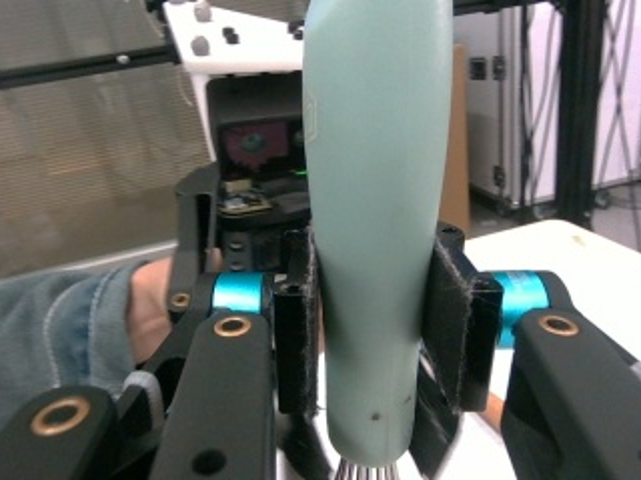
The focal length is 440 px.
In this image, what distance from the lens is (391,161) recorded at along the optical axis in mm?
79

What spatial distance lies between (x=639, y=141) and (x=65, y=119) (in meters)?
2.928

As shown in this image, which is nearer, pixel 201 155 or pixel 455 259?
pixel 455 259

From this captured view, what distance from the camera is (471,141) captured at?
228.5 centimetres

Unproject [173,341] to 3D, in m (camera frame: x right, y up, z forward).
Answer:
(-0.026, -0.018, 0.076)

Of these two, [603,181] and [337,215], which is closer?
[337,215]

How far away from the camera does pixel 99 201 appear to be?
244.5cm

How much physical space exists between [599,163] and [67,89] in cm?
271.1

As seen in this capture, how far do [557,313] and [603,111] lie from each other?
241.1cm

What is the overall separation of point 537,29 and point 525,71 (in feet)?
0.518

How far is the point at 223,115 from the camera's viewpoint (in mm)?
139

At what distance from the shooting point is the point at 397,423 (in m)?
0.111

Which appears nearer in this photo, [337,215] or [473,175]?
[337,215]

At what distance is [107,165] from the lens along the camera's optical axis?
239.2cm

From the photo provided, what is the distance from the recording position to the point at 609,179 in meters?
2.226

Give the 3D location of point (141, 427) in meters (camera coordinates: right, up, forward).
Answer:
(-0.027, -0.029, 0.066)

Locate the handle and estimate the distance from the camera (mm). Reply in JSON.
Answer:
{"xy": [377, 249], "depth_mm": 86}

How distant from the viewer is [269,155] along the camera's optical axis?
0.517 ft
